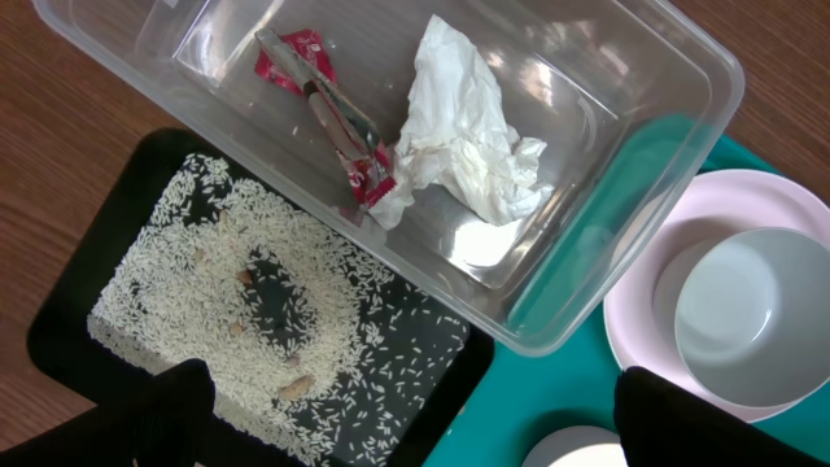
Question: tcp to the pale pink plate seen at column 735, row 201 along the approach axis, how far
Measure in mm.
Answer: 217

Question: What do the fingertips have to move, sideways, up/down and forward/back, to reach the white napkin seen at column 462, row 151 in mm? Positive means right and down and forward.
Answer: +29, -3, +190

Question: The black tray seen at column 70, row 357: left or right of the hand?
Answer: left

Question: The pale pink plate sits on which side of the fingers, left or right?
Answer: right

Question: Measured only along the gripper's pointing direction, how far away from the fingertips is the black tray in mm?
Answer: 168

